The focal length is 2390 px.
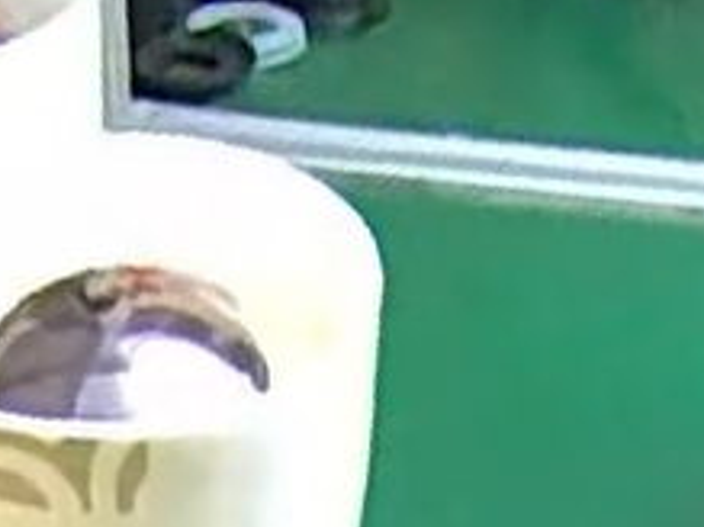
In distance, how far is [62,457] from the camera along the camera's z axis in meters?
0.609

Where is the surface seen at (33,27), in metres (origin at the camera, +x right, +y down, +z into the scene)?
(-0.094, -0.070, 0.722)

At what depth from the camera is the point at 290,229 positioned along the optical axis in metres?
0.670

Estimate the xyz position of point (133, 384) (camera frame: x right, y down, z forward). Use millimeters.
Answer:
(-61, 34, 670)

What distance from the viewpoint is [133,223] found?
68.2cm

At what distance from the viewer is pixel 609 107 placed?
111.0 cm

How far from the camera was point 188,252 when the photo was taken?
0.673 m

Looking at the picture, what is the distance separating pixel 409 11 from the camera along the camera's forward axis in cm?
107.5

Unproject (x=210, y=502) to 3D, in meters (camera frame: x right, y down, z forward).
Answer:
(-0.037, 0.062, 0.623)

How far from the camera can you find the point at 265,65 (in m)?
1.015

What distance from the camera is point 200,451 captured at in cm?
61.5

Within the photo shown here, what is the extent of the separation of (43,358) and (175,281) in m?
0.042

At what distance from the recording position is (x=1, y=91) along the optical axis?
720mm
